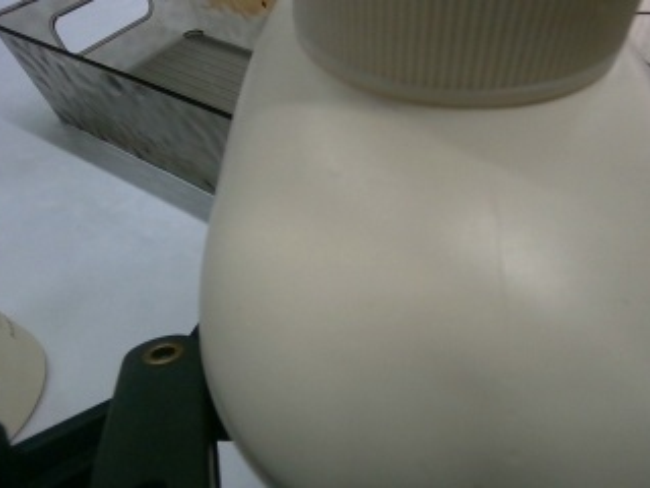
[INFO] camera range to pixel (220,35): 0.406 m.
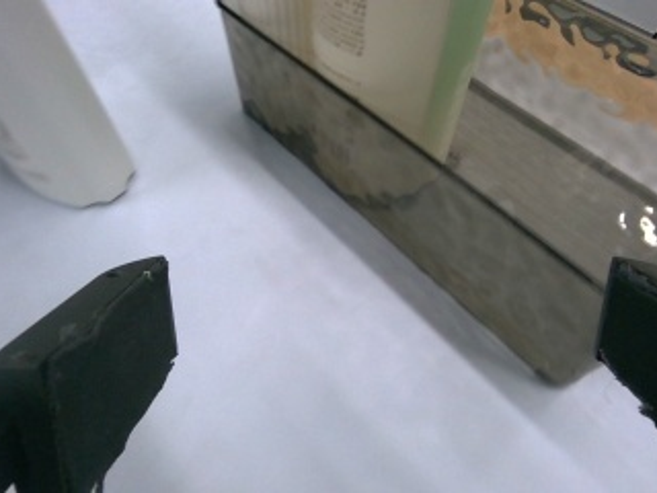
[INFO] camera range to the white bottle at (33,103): 0.207 m.
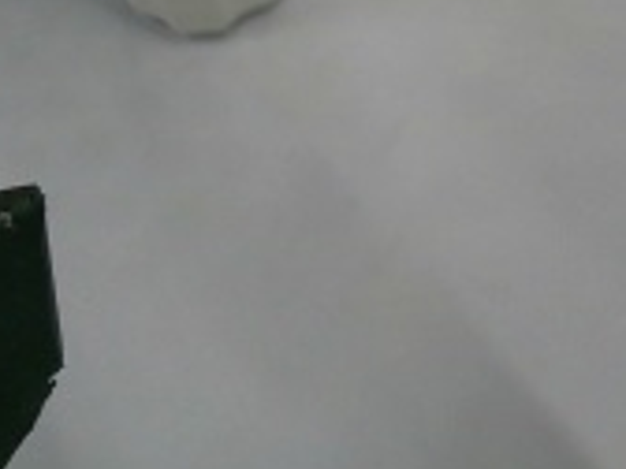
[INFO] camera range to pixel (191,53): 0.217 m.
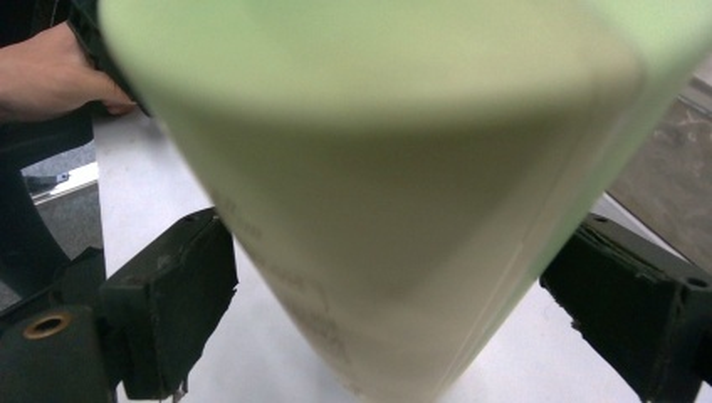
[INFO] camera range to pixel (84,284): 0.337 m.
